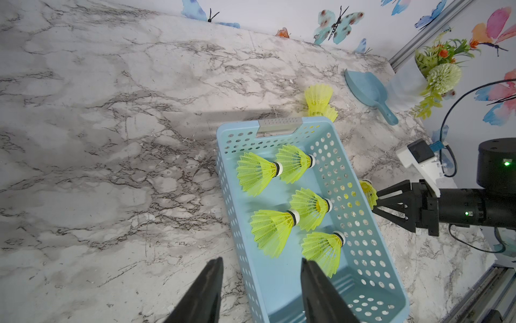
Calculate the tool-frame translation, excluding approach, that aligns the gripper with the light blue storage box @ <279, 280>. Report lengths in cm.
2.9cm right / 18.3cm down
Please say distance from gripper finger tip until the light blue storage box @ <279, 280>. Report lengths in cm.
~21.5cm
